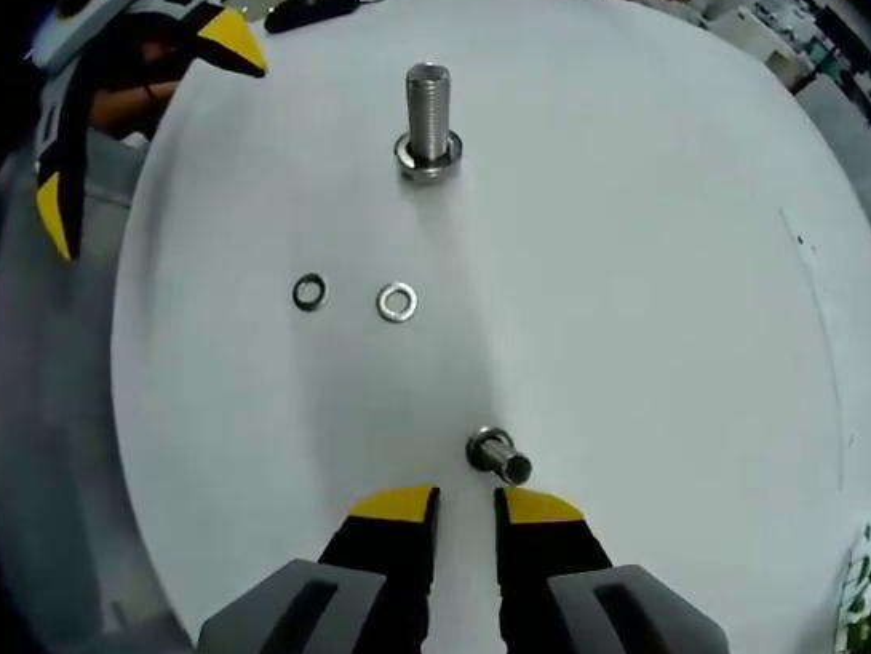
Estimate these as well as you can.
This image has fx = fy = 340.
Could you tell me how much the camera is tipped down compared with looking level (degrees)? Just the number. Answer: 76
